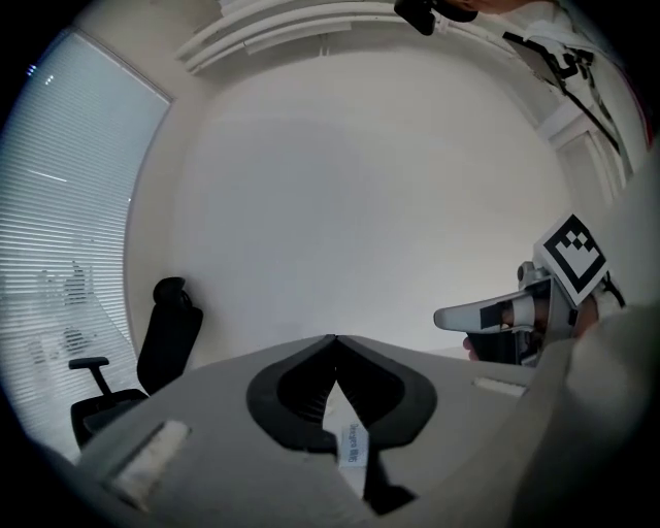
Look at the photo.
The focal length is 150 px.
Input: Find the depth of pixel (290, 121). [metres]
Output: Roughly 0.620 metres.
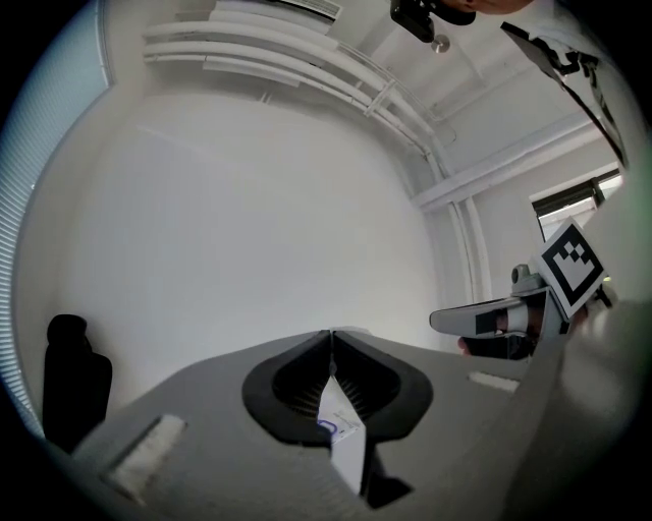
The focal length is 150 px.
Input: Find the depth of pixel (463, 201). [metres]
Output: Roughly 1.296 metres.
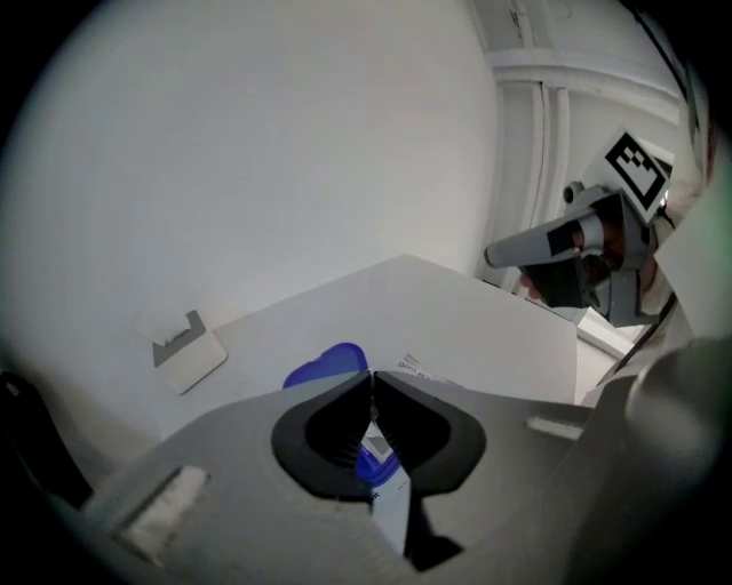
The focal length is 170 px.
Input: Find the depth of pixel (213, 226). [metres]
Output: Roughly 0.243 metres.
